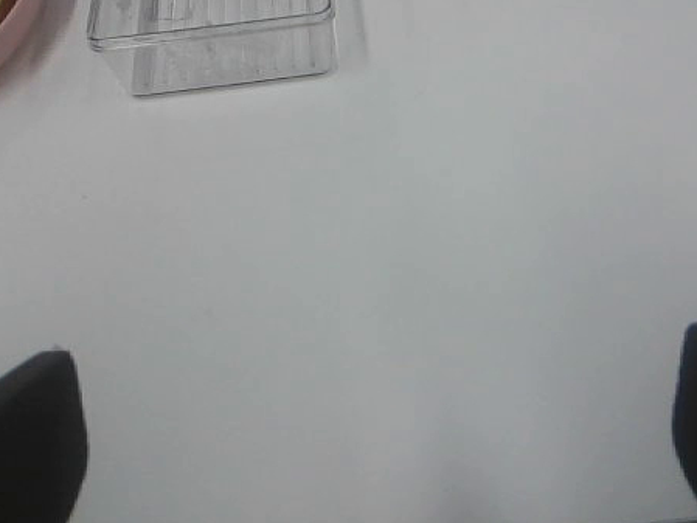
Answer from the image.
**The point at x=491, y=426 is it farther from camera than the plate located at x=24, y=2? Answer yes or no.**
No

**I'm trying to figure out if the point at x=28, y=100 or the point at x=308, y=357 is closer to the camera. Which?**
The point at x=308, y=357, it seems.

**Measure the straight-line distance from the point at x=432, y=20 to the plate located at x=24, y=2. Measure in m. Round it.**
0.24 meters or so.

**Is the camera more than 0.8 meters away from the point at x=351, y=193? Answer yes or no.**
No

